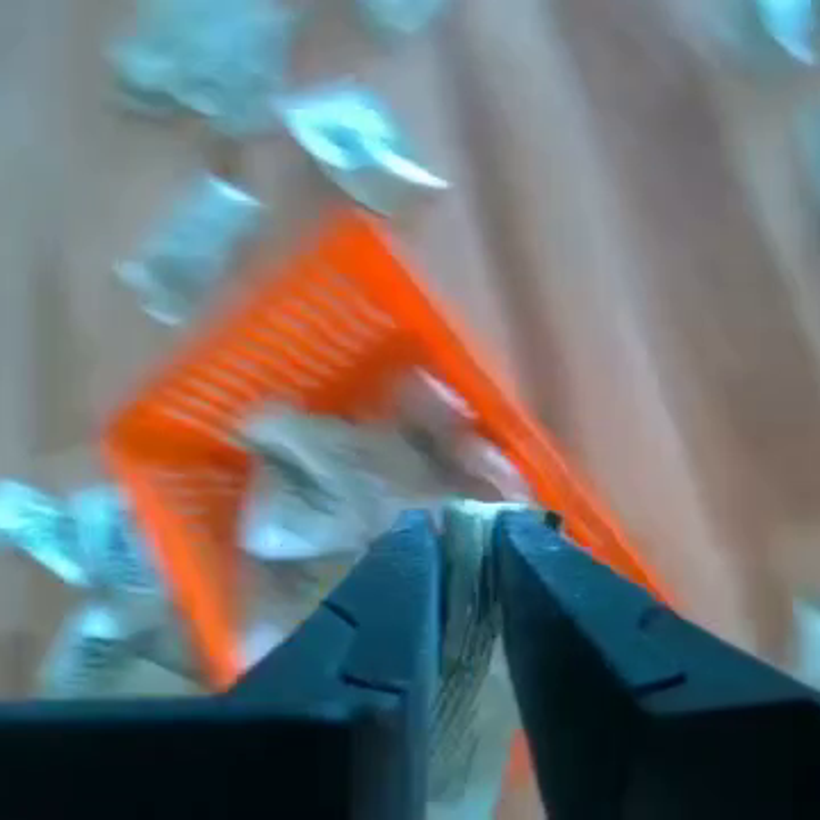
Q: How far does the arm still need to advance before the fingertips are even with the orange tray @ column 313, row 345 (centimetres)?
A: 15.2
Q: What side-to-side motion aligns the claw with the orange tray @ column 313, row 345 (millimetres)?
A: 42 left
